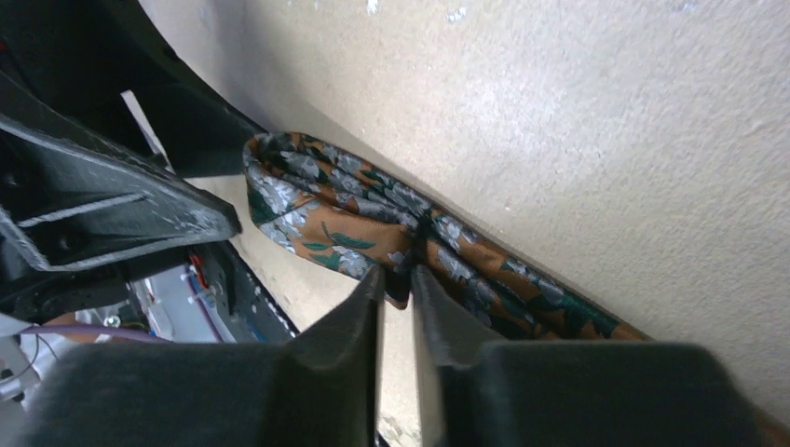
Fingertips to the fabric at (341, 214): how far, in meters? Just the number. 0.029
